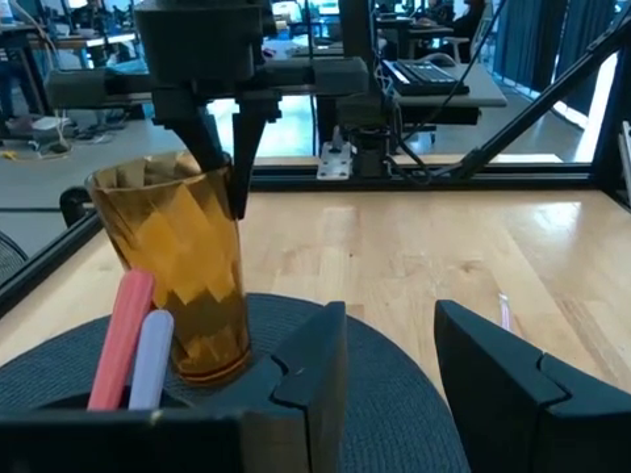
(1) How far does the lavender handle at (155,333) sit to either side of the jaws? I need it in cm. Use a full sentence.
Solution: The left/right displacement of the lavender handle at (155,333) relative to the tool tip is 11.5 cm to the left.
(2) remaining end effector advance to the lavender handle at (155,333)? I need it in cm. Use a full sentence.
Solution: The approach-axis offset between the TCP and the lavender handle at (155,333) is 10.2 cm.
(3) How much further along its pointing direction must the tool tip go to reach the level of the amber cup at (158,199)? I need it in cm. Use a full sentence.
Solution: The amber cup at (158,199) lies ahead of the gripper tips, along the gripper axis, by 13.8 cm.
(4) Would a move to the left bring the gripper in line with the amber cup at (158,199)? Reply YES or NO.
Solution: YES
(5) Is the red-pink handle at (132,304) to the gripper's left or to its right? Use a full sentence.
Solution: To grasp the red-pink handle at (132,304), the jaws have to slide left.
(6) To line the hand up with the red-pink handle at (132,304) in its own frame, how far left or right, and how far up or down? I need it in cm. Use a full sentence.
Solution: In the end effector's frame, pointing the fingers straight at the red-pink handle at (132,304) calls for a shift of 13.2 cm to the left and 6.0 cm down.
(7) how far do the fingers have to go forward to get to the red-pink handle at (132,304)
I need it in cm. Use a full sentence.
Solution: The forward distance from the fingertips along the approach axis to the red-pink handle at (132,304) is 11.5 cm.
